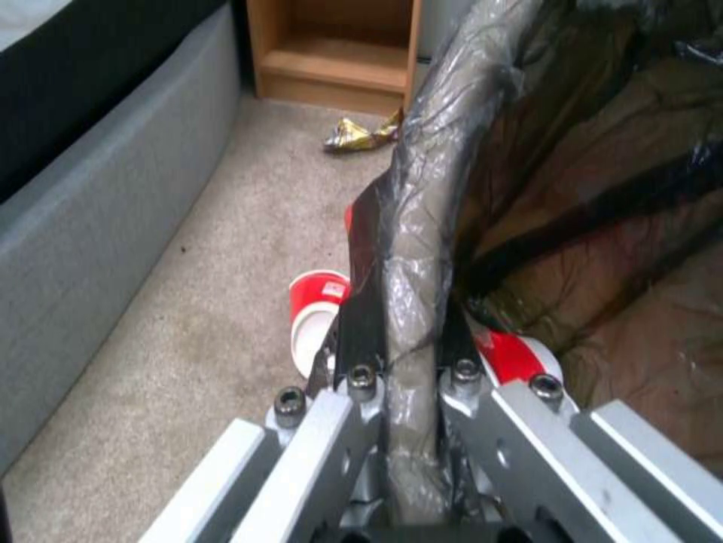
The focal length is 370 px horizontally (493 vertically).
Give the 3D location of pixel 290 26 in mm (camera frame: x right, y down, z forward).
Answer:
(-200, -534, 1068)

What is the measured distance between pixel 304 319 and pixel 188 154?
1.195 feet

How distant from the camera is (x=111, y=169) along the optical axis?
18.94 inches

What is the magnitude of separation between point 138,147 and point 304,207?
29.1 centimetres

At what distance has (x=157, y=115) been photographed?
560 millimetres

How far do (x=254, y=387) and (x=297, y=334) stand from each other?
0.086 m

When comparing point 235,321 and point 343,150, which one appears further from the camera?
point 343,150

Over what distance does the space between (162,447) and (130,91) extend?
380 millimetres

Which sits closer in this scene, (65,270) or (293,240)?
(65,270)

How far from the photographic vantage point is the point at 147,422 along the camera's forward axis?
464 millimetres

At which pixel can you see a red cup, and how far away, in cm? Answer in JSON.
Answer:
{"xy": [315, 312], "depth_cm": 47.0}

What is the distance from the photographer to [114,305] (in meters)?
0.526

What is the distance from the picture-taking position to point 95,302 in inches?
19.32

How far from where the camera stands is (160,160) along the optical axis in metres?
0.581

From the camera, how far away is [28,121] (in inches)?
15.25

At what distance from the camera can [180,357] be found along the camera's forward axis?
52.1 centimetres

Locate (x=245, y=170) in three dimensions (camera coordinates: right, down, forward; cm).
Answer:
(-24.2, -16.1, 78.5)

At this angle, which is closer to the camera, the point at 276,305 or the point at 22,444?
the point at 22,444
